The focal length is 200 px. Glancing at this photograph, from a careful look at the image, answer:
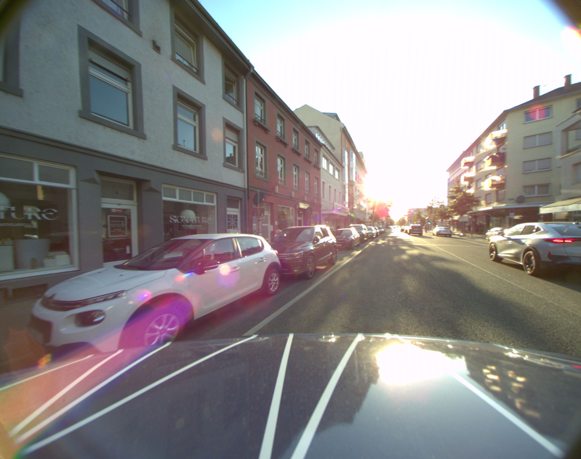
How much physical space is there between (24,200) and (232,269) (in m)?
9.74

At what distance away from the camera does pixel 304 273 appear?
5.83 m

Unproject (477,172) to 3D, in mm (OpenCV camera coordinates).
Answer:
(32733, -10477, 35886)

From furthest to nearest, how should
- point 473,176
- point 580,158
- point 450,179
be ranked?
1. point 450,179
2. point 473,176
3. point 580,158

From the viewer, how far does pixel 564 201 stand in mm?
17385

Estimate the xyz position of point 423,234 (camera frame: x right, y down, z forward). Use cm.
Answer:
(1976, 41, 3053)

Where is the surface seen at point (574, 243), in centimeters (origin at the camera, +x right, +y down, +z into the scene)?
(671, 27, 484)

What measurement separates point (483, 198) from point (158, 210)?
4535cm

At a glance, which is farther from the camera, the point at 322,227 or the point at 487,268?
the point at 322,227

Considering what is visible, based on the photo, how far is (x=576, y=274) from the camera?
4.69 metres

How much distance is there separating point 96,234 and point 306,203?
13.9m

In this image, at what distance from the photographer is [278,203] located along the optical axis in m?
13.4

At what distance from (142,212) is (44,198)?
529 cm

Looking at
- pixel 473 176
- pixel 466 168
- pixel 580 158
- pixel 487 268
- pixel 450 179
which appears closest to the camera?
pixel 487 268

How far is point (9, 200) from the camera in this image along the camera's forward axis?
7231 millimetres

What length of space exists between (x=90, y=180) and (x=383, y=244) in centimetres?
1881

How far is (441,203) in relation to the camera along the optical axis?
48.7 metres

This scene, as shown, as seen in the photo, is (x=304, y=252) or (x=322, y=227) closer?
(x=304, y=252)

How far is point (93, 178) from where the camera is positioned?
527 centimetres

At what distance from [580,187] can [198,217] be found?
28135 mm

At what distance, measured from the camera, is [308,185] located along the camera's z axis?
18515 millimetres

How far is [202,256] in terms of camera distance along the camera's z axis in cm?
326
